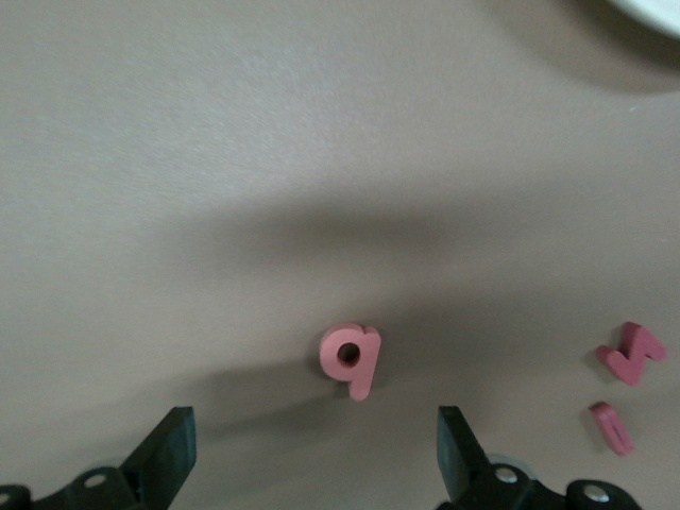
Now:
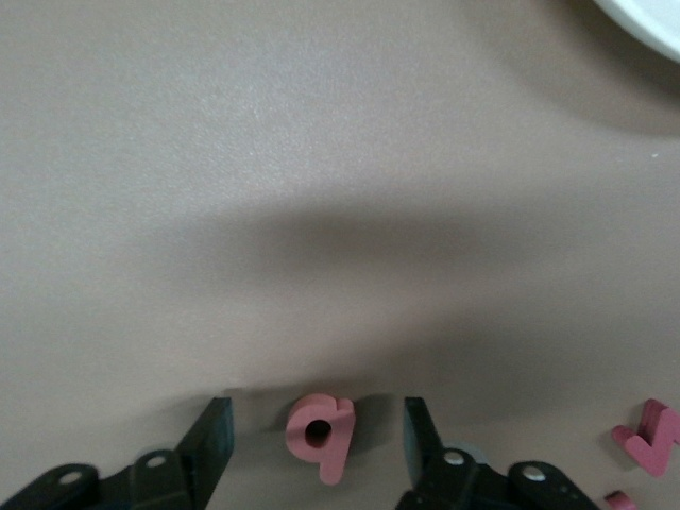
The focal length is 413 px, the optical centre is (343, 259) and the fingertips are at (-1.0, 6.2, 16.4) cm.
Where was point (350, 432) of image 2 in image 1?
[376, 354]
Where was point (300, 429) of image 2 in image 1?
[332, 351]
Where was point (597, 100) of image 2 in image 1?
[585, 61]
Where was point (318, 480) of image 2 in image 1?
[348, 397]
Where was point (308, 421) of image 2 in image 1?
[340, 344]
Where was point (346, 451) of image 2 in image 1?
[373, 370]
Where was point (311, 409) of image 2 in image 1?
[341, 333]
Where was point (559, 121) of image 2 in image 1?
[551, 79]
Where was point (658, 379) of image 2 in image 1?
[634, 306]
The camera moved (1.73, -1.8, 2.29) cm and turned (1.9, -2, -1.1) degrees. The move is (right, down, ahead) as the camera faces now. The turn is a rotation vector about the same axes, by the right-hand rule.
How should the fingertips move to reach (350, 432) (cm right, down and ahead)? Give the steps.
Match in image 1: (376, 354)
Lens distortion: small
With the camera's turn undone = (376, 354) rotated by (-1.9, 2, 1.1) degrees = (389, 370)
Disparity in y = 370 - 432 = -62 px
Pixels from centre = 370 - 259 = 111 px
Depth = (focal length * move down - pixels from centre * move ahead) / disparity = (413 * (-1.8) - 111 * 2.29) / (-62) = (-743.4 - 254.19) / (-62) = -997.59 / (-62) = 16.1 cm
Right of the camera = (x - centre x) * depth / focal length = (350 - 343) * 16.1 / 413 = 0.3 cm
Down from the camera = (y - centre y) * depth / focal length = (432 - 259) * 16.1 / 413 = 6.7 cm
From the fingertips = (right, down, depth) - fingertips = (0.3, 6.7, 16.1) - (-1.0, 6.2, 16.4) = (1.3, 0.5, -0.3) cm
Between the fingers? yes
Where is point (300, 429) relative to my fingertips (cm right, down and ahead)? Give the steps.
Match in image 1: (332, 351)
Lens distortion: small
With the camera's turn undone = (332, 351) rotated by (-1.9, 2, 1.1) degrees = (344, 365)
Disparity in y = 365 - 429 = -64 px
Pixels from centre = 365 - 259 = 106 px
Depth = (focal length * move down - pixels from centre * move ahead) / disparity = (413 * (-1.8) - 106 * 2.29) / (-64) = (-743.4 - 242.74) / (-64) = -986.14 / (-64) = 15.4 cm
Right of the camera = (x - centre x) * depth / focal length = (300 - 343) * 15.4 / 413 = -1.6 cm
Down from the camera = (y - centre y) * depth / focal length = (429 - 259) * 15.4 / 413 = 6.3 cm
From the fingertips = (right, down, depth) - fingertips = (-1.6, 6.3, 15.4) - (-1.0, 6.2, 16.4) = (-0.6, 0.1, -1.0) cm
Between the fingers? yes
